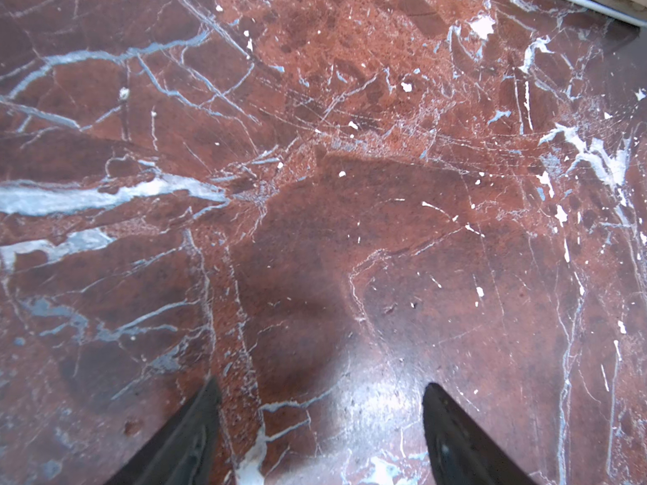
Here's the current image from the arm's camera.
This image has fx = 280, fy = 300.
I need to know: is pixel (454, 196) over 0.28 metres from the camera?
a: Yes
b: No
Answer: b
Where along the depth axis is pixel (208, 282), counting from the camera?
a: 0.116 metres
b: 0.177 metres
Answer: a
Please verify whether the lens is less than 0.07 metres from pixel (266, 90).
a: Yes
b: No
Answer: b
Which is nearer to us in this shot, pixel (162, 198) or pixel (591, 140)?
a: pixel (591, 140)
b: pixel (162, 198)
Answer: b
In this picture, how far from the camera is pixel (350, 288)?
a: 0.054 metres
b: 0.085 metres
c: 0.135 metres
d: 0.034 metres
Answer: c
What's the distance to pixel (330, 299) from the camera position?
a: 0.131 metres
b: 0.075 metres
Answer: a
